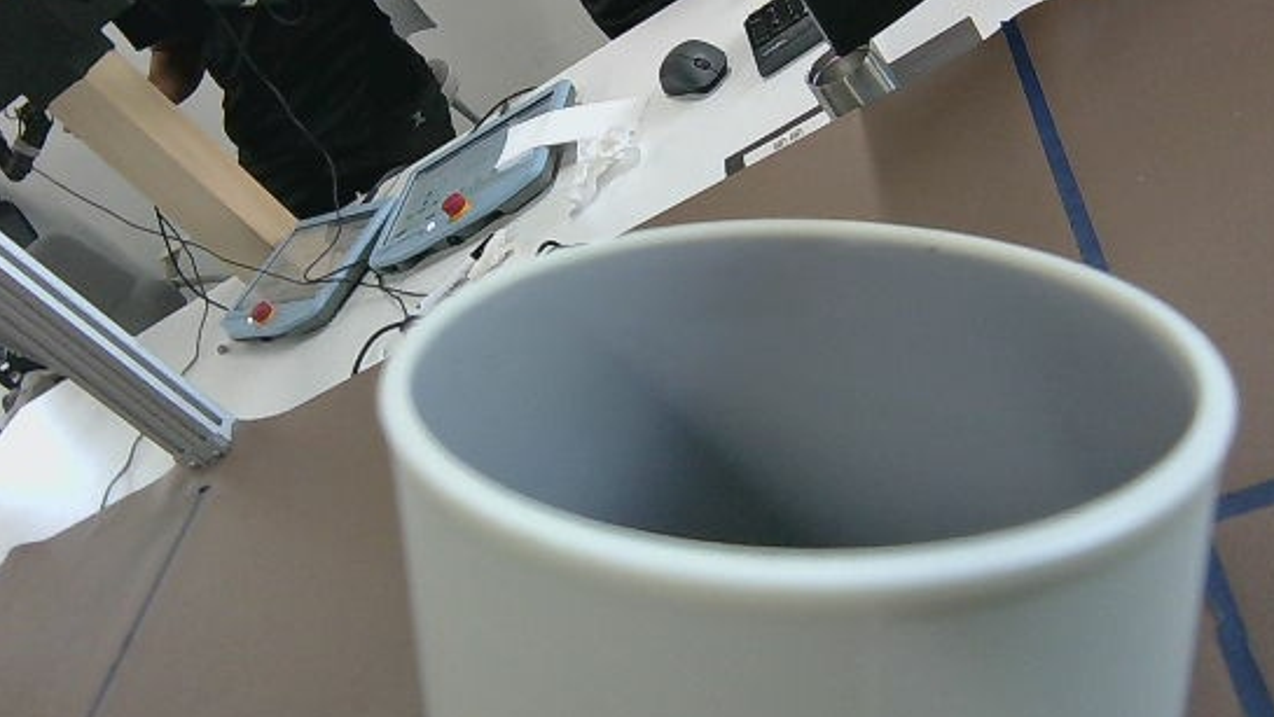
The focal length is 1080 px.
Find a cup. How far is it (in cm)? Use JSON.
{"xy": [791, 510], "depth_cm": 15.2}
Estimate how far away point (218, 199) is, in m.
1.630
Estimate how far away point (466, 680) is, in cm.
9.9
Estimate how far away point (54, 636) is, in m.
0.974
